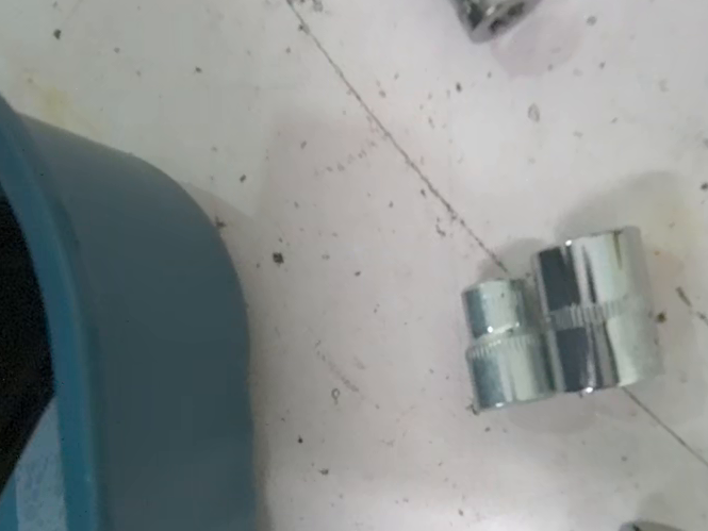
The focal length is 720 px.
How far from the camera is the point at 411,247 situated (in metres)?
0.153

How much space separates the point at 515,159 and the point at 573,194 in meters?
0.013

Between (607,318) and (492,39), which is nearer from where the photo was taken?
(607,318)

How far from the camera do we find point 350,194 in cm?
15.9

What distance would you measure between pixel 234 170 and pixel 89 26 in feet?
0.169

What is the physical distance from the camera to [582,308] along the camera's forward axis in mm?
121

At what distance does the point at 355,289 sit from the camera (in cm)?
15.8

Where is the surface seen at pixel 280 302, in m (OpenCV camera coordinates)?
(-0.016, 0.009, 0.166)

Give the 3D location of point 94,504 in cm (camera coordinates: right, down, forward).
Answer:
(-3.6, 3.2, 10.1)

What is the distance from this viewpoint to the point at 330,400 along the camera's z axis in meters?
0.160

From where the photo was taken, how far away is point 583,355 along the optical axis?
0.121m

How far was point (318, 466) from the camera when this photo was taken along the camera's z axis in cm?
16.1

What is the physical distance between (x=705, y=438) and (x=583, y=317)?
0.036 meters

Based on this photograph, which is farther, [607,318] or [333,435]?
[333,435]

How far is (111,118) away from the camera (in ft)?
0.608

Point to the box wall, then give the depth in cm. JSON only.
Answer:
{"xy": [142, 412], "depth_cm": 11.5}
